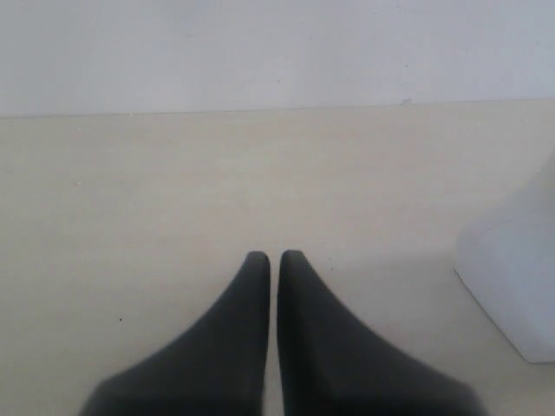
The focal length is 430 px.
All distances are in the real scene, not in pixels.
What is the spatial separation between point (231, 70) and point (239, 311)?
60.2 cm

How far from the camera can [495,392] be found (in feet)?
0.973

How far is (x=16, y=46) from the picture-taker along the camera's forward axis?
574mm

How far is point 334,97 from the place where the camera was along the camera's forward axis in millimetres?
704

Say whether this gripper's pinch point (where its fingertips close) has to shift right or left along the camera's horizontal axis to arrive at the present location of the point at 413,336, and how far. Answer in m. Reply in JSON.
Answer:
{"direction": "right", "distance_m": 0.105}

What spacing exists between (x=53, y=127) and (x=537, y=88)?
80.1 cm

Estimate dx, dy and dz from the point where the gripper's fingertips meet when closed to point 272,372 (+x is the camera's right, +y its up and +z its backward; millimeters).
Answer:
(-4, -98, -183)

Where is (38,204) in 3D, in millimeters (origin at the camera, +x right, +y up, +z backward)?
(-253, -17, -460)

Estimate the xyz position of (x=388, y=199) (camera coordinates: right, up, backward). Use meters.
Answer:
(0.129, -0.013, -0.490)

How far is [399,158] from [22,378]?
472 millimetres

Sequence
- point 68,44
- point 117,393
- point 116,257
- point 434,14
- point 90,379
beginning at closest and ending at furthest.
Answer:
point 117,393 < point 90,379 < point 116,257 < point 68,44 < point 434,14

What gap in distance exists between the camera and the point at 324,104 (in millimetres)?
708

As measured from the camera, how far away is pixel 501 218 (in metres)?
0.345

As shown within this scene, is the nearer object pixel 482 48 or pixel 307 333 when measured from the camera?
pixel 307 333

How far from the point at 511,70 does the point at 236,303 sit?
79.9 cm

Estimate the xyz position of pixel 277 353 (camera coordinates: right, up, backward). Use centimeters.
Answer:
(0.1, -12.0, -31.4)

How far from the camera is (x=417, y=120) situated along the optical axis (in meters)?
0.683

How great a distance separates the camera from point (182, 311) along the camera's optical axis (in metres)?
0.345

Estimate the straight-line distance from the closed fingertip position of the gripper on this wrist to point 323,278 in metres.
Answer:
0.268

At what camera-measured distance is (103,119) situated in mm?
648

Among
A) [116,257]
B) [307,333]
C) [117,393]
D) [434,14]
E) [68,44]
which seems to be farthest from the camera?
[434,14]

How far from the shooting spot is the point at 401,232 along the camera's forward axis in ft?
1.445

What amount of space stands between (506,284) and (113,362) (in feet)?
0.948

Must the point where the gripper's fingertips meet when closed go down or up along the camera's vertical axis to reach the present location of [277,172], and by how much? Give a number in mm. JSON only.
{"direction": "up", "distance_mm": 53}

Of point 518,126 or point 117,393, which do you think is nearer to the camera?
point 117,393

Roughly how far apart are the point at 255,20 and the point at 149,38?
0.150 meters

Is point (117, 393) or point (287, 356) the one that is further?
point (287, 356)
